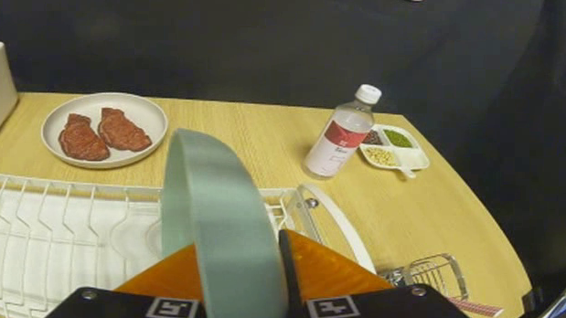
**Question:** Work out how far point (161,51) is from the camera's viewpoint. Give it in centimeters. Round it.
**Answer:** ~46 centimeters

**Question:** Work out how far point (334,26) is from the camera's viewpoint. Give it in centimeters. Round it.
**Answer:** ~52 centimeters

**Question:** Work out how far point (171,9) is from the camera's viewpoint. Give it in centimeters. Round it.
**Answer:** ~41 centimeters

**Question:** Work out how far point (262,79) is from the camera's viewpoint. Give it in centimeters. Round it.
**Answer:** ~56 centimeters

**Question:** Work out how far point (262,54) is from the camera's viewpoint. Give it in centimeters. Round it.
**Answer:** ~53 centimeters

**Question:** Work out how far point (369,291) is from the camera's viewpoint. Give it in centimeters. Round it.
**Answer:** ~9 centimeters

